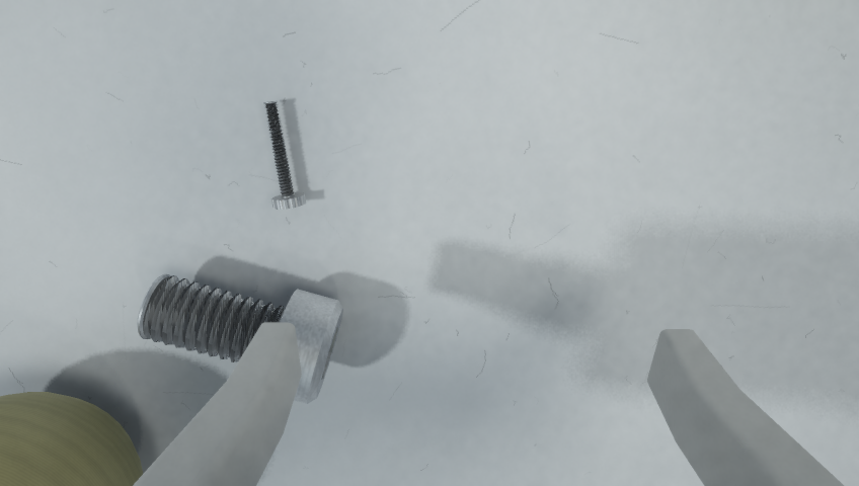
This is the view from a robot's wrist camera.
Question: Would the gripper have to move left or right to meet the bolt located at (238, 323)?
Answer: left

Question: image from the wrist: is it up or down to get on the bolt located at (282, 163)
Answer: up

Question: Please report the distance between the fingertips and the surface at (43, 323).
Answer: roughly 14.7 centimetres

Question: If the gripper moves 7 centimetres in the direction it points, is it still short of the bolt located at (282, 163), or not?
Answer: no

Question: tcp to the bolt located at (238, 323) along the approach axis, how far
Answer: roughly 2.7 centimetres

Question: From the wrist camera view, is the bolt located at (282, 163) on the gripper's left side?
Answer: yes

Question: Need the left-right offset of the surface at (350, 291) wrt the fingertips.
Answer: left by 3.6 centimetres

